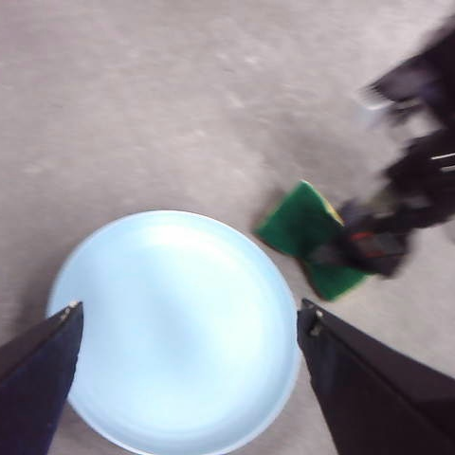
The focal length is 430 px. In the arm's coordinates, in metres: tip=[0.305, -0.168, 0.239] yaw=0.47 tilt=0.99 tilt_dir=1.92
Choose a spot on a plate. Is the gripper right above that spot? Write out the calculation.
Plate: pixel (175, 327)
Spot straight below the gripper: (140, 440)
Error right in the picture ≈ 0.025 m
Error up in the picture ≈ 0.089 m
Picture right, in the arm's axes = (cos(yaw), sin(yaw)) = (cos(0.47), sin(0.47)) = (0.892, 0.453)
Picture up, in the arm's axes = (-sin(yaw), cos(yaw)) = (-0.453, 0.892)
Move = error right × picture right + error up × picture up = 0.025 × (0.892, 0.453) + 0.089 × (-0.453, 0.892) = (-0.018, 0.091) m
Target = tip + move = (0.305, -0.168) + (-0.018, 0.091) = (0.287, -0.077) m
Length of the move = √((-0.018)² + 0.091²) = 0.093 m
Lined up (within 0.02 m)? 0.093 ≥ 0.02, so no
